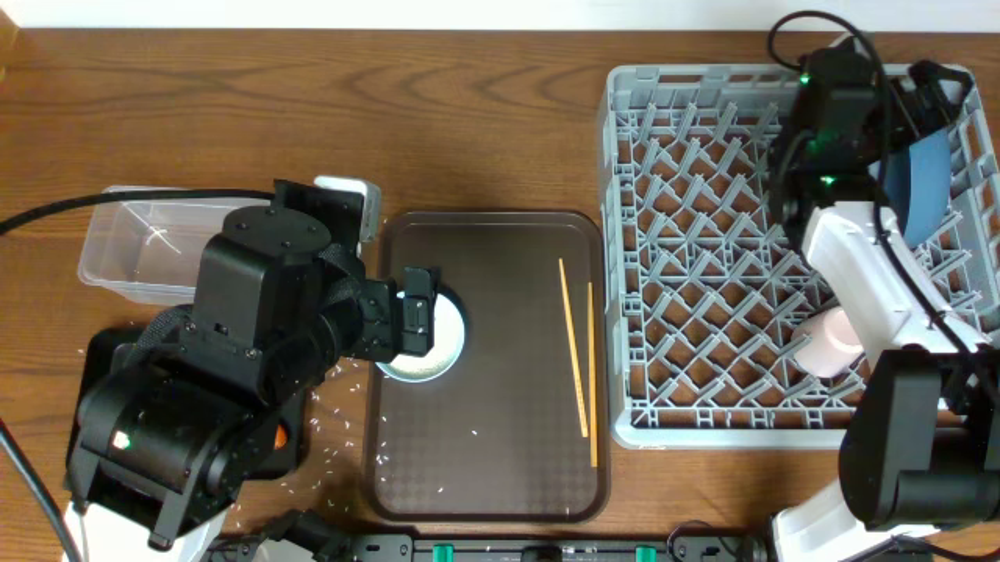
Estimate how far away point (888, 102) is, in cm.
68.3
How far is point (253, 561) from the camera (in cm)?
64.3
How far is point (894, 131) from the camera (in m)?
0.689
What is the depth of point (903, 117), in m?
0.675
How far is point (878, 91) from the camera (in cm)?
68.7
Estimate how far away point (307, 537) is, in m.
0.691
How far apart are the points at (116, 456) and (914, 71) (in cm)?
72.6
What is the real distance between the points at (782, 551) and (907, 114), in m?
0.427
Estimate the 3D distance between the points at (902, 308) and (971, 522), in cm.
14.6
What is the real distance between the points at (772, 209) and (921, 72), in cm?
19.9
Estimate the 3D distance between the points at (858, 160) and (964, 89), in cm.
12.8
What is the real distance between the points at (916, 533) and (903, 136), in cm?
37.2
